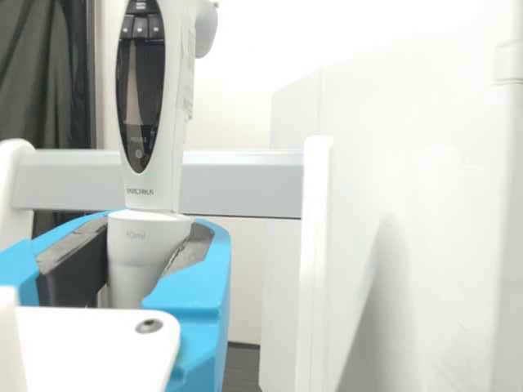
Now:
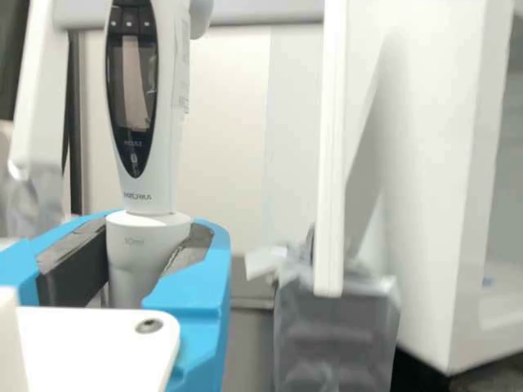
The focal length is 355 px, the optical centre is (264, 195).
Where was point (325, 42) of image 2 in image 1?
[302, 258]
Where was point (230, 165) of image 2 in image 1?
[246, 226]
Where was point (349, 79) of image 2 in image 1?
[345, 242]
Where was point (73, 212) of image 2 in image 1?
hidden
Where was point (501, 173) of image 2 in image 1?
out of view
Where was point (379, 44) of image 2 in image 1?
[375, 221]
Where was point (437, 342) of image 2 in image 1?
out of view
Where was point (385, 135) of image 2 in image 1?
[385, 334]
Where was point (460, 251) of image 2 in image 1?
out of view
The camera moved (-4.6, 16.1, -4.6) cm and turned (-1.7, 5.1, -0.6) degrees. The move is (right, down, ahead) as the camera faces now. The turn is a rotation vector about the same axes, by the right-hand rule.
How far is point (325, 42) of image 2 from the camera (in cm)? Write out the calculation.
Same point in image 1: (302, 258)
Lens distortion: small
With the camera's turn undone = (302, 258) rotated by (1.7, -5.1, 0.6) degrees = (270, 247)
Shift in y = 247 - 42 = 205 px
Pixels from centre = 247 - 195 = 52 px
Depth = (focal length * move down - pixels from centre * move ahead) / shift = (355 * 16.1 - 52 * (-4.6)) / 205 = (5715.5 - (-239.2)) / 205 = 5954.7 / 205 = 29.0 cm
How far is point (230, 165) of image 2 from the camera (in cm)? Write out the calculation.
Same point in image 1: (246, 226)
Lens distortion: small
With the camera's turn undone = (246, 226) rotated by (1.7, -5.1, 0.6) degrees = (214, 215)
Shift in y = 215 - 165 = 50 px
Pixels from centre = 215 - 195 = 20 px
Depth = (focal length * move down - pixels from centre * move ahead) / shift = (355 * 16.1 - 20 * (-4.6)) / 50 = (5715.5 - (-92)) / 50 = 5807.5 / 50 = 116.2 cm
